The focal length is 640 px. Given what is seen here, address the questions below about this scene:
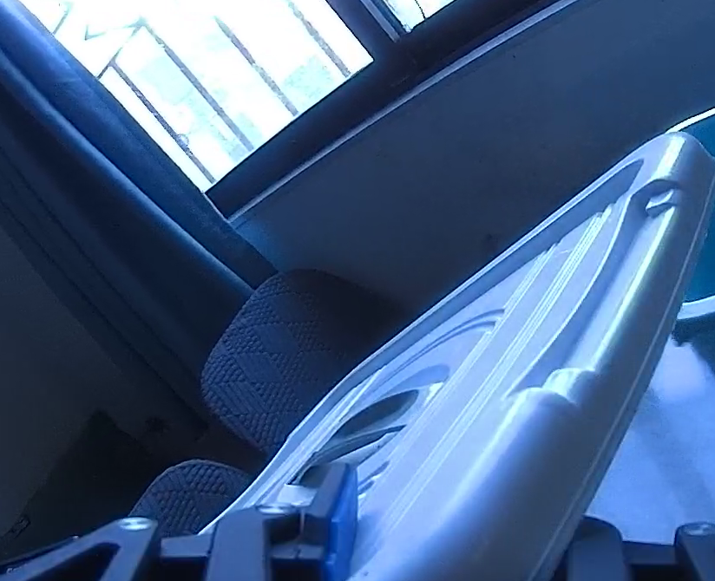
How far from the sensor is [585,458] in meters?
0.089

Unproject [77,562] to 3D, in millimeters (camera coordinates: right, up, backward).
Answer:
(-39, -36, -77)

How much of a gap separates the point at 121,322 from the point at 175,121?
0.462 m

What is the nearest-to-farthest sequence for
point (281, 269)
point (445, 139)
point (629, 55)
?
1. point (629, 55)
2. point (445, 139)
3. point (281, 269)

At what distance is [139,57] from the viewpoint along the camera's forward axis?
1254 millimetres

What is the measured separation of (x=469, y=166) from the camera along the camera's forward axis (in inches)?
37.65

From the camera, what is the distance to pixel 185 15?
1154 millimetres

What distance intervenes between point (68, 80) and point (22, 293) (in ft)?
2.198

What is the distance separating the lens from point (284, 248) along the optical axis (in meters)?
1.203

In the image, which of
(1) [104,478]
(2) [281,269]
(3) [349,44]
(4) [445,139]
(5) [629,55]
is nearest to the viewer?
(5) [629,55]

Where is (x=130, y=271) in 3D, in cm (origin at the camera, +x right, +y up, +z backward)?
(-40.2, 3.6, -109.6)

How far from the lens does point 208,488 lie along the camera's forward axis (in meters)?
0.843

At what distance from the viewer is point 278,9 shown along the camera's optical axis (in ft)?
3.537

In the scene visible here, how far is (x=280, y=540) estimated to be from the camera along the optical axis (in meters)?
0.091

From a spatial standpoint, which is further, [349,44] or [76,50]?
[76,50]

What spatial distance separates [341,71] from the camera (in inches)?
43.79

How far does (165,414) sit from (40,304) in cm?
48.4

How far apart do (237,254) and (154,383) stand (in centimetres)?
31.0

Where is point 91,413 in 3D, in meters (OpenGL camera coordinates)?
(-0.698, -0.308, -1.563)

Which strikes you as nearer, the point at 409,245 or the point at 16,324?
the point at 409,245

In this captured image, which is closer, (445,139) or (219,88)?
(445,139)

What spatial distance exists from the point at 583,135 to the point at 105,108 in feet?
2.583

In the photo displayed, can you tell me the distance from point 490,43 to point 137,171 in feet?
2.052
